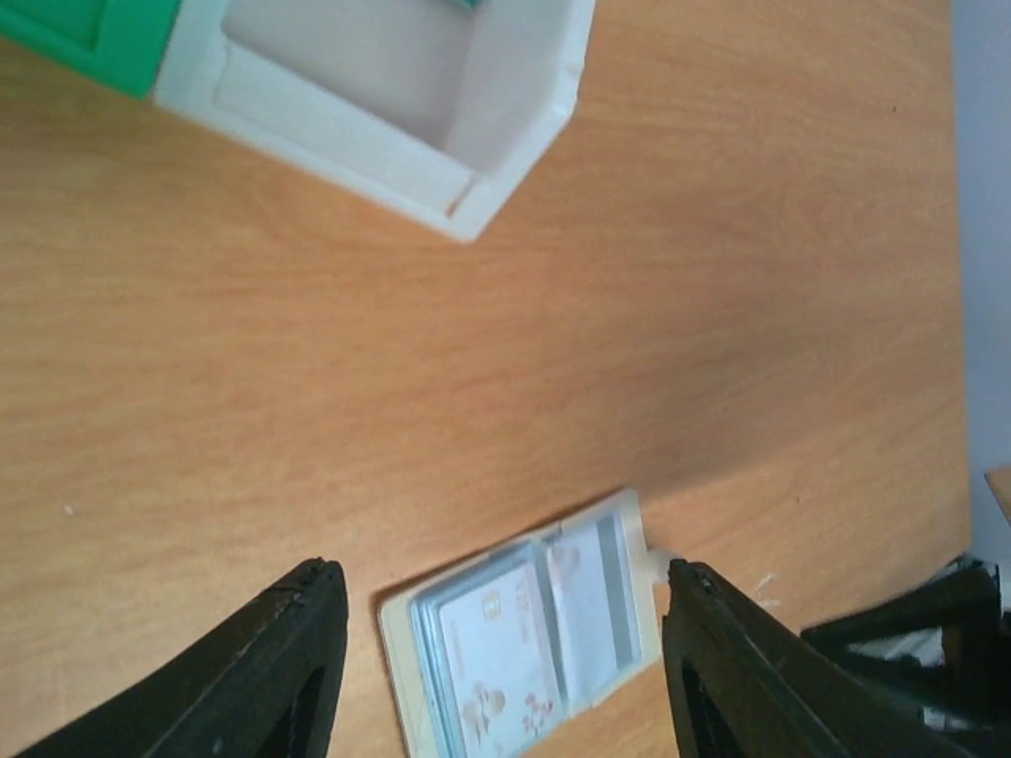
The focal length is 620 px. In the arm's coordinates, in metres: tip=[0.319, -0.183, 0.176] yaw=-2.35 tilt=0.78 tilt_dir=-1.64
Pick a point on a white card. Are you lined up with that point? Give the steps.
White card: pixel (493, 624)
Spot straight below the gripper: (239, 472)
Gap right in the picture ≈ 0.109 m
Gap up in the picture ≈ -0.076 m
Picture right, in the arm's axes = (cos(yaw), sin(yaw)) = (cos(-2.35), sin(-2.35)) = (-0.703, -0.711)
Picture up, in the arm's axes = (-sin(yaw), cos(yaw)) = (0.711, -0.703)
Move = gap right × picture right + gap up × picture up = 0.109 × (-0.703, -0.711) + (-0.076) × (0.711, -0.703) = (-0.131, -0.024) m
Goal = tip + move = (0.319, -0.183) + (-0.131, -0.024) = (0.188, -0.207) m
Distance to move = √((-0.131)² + (-0.024)²) = 0.133 m
Lined up (within 0.02 m)? 0.133 ≥ 0.02, so no
